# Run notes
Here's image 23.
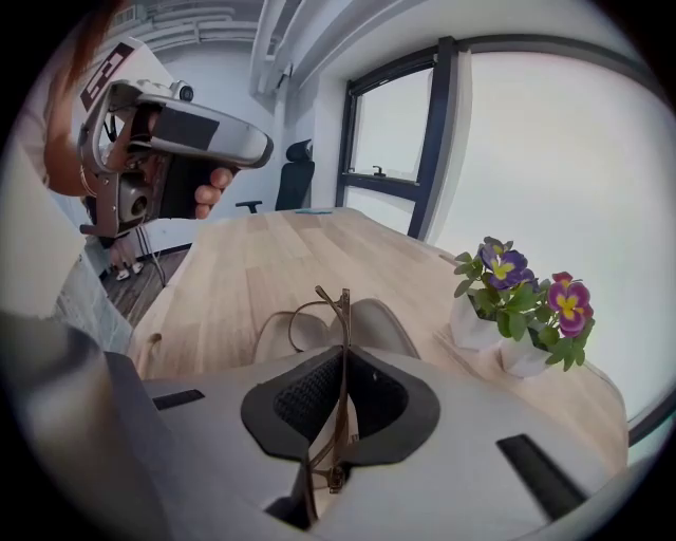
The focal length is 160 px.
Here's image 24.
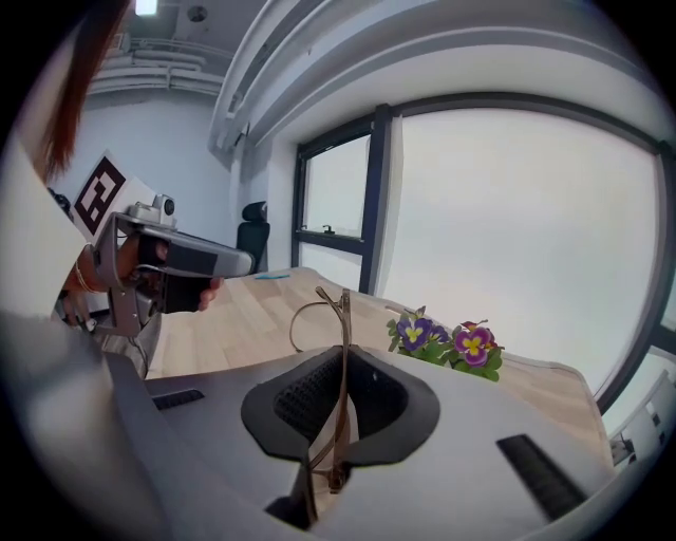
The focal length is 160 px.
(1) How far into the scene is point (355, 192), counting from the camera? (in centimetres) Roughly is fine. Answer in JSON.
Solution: {"result_cm": 101}
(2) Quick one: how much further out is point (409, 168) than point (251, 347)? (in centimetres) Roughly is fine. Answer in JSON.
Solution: {"result_cm": 45}
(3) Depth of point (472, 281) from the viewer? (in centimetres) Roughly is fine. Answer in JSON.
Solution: {"result_cm": 64}
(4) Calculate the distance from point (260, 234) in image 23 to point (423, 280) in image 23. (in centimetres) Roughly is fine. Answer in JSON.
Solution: {"result_cm": 48}
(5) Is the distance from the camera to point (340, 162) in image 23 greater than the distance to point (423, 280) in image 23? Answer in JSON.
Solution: {"result": true}
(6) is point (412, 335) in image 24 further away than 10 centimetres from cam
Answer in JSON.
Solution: {"result": true}
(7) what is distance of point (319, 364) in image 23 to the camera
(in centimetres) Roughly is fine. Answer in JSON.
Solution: {"result_cm": 8}
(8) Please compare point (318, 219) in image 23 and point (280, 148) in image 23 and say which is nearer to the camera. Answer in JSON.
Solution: {"result": "point (318, 219) in image 23"}
